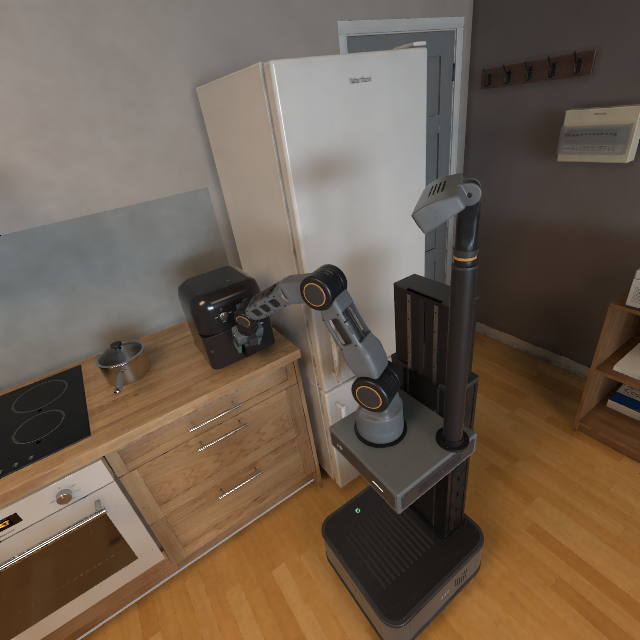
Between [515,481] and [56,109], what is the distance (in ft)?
8.161

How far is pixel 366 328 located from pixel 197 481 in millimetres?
997

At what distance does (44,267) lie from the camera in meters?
1.404

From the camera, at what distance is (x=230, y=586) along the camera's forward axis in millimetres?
1579

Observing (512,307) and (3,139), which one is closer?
(3,139)

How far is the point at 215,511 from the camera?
5.166ft

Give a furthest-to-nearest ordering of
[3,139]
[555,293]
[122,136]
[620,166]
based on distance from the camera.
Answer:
1. [555,293]
2. [620,166]
3. [122,136]
4. [3,139]

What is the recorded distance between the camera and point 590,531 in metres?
1.577

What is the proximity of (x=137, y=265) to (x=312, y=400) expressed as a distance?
98.0 cm

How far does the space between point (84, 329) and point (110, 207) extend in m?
0.527

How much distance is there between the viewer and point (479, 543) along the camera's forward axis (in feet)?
4.471

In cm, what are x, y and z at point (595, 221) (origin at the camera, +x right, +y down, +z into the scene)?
(149.6, -53.5, 198.7)

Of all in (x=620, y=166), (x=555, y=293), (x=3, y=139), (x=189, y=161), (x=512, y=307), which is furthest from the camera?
(x=512, y=307)

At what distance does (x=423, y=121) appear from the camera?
1316mm

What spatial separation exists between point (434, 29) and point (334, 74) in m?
1.404

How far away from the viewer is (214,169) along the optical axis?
1622mm

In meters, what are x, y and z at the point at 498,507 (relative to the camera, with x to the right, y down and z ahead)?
(0.838, 0.880, 1.718)

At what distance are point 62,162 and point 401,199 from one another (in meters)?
1.249

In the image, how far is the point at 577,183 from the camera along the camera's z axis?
6.525ft

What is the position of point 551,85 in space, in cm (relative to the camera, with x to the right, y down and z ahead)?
(121.3, -122.9, 191.7)

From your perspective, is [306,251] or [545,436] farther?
[545,436]

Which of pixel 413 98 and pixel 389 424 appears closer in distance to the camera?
pixel 389 424

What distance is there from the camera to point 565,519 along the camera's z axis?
1.633m
